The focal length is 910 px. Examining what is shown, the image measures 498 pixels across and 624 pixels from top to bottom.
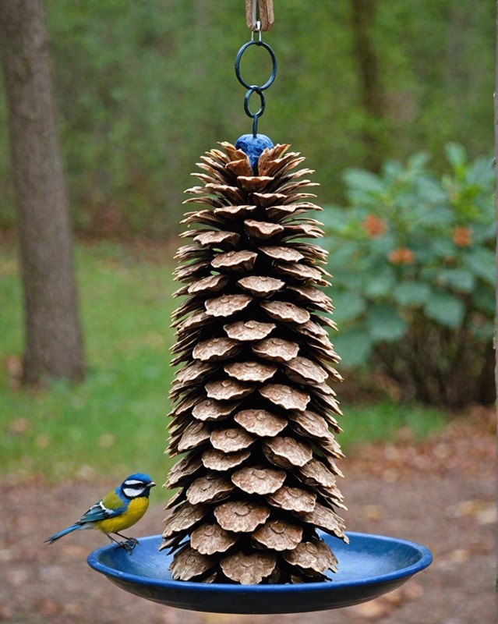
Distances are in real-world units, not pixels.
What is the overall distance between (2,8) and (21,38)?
0.33m

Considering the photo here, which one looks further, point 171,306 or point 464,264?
point 171,306

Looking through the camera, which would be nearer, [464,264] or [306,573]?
[306,573]

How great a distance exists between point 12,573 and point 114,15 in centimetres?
1340

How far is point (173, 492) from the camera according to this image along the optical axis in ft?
23.6

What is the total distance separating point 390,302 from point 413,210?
0.92 m

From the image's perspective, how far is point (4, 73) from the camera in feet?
31.7

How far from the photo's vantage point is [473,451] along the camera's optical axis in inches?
328

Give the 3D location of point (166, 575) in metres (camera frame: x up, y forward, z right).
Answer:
(-0.65, 2.23, -0.20)

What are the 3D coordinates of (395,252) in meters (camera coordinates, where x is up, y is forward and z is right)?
(0.56, 8.52, 1.38)

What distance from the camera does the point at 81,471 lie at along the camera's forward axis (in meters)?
8.02

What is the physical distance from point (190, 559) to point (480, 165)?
24.2ft

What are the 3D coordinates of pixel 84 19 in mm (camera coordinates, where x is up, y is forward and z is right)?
(5457, 16922, -3075)

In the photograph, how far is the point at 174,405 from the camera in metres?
2.24

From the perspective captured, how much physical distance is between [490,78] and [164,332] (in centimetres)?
887

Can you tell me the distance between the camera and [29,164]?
976 centimetres

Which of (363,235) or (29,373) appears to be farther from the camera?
(29,373)

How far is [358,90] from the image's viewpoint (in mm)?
16000

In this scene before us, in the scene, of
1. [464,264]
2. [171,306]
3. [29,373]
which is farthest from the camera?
[171,306]

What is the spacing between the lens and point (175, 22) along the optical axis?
18.4 m

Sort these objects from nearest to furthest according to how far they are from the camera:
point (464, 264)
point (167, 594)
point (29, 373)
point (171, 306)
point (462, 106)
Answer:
point (167, 594)
point (464, 264)
point (29, 373)
point (171, 306)
point (462, 106)

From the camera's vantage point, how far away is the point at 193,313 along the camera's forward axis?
2.21 meters

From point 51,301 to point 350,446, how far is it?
386cm
